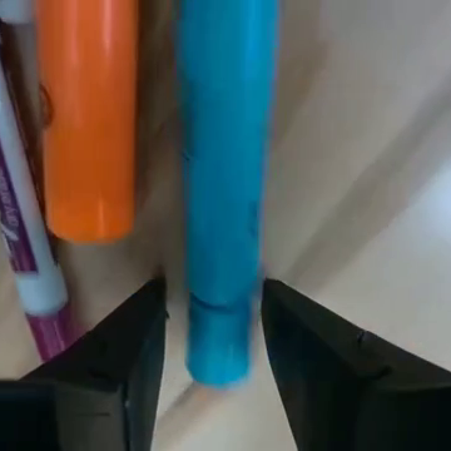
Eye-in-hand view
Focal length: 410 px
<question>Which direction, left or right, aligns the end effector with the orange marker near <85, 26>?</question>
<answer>Left</answer>
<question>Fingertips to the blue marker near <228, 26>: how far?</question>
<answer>6.7 cm</answer>
